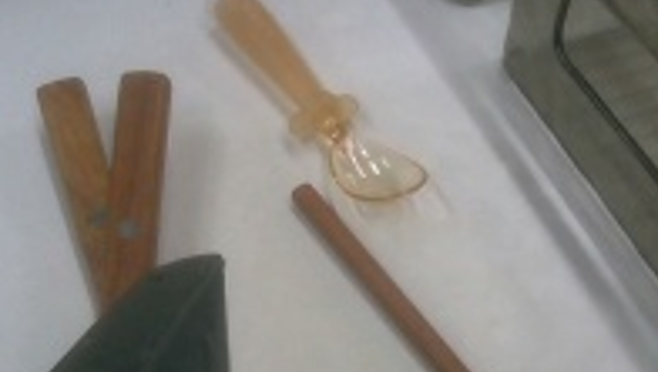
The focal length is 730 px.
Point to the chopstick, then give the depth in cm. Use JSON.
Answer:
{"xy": [461, 370], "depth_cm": 20.0}

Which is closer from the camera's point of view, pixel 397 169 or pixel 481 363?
pixel 481 363

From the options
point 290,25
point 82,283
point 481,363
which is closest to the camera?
point 481,363

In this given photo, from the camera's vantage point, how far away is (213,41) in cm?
30.1

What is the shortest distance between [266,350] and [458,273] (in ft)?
0.210

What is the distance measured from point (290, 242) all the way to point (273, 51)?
0.272 feet

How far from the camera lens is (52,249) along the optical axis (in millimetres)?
237

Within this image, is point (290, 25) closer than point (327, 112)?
No

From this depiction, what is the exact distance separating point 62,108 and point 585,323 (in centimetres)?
18.3

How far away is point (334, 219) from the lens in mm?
235

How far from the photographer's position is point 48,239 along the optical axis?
23.9cm

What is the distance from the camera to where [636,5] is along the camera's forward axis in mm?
199

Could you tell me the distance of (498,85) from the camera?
28.2 centimetres

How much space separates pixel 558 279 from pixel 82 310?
0.146 metres

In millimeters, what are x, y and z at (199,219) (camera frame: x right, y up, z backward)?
(-42, -12, -243)

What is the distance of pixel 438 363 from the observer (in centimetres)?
20.3

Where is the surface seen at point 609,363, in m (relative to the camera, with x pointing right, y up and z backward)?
(0.082, -0.052, -0.205)

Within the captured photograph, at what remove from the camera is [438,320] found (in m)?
0.216
